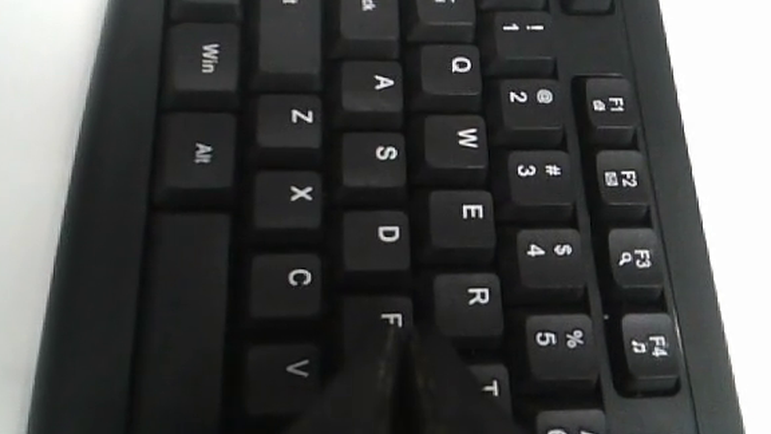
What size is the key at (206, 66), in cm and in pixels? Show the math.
True size: about 1.6 cm
Edges: (166, 66), (238, 66)
Size in the image = 238 - 166 = 72 px
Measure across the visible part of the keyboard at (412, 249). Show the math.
True size: about 14.2 cm
Edges: (59, 249), (706, 249)
Size in the image = 706 - 59 = 647 px
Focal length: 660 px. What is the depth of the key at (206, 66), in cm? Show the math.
Depth = focal length * true size / size in the image = 660 * 1.6 / 72 = 14.7 cm
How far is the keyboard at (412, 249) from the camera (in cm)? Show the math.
Depth = focal length * true size / size in the image = 660 * 14.2 / 647 = 14.5 cm
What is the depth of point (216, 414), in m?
0.13
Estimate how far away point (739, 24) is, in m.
0.20
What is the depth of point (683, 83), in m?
0.19
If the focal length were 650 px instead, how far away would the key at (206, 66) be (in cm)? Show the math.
Depth = focal length * true size / size in the image = 650 * 1.6 / 72 = 14.4 cm
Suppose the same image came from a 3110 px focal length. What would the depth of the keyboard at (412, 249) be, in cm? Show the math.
Depth = focal length * true size / size in the image = 3110 * 14.2 / 647 = 68.3 cm
